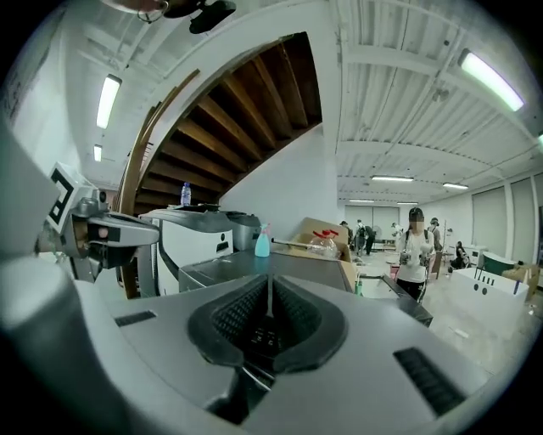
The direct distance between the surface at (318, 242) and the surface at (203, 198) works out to 180.5 cm.
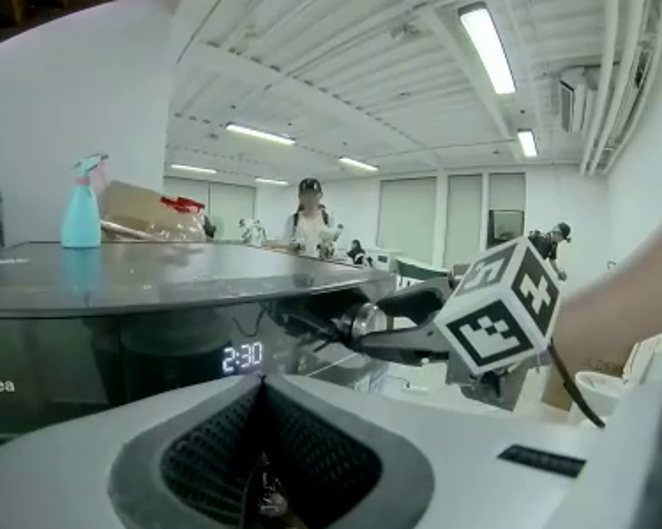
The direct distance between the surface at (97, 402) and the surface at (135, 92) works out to 184.2 cm.
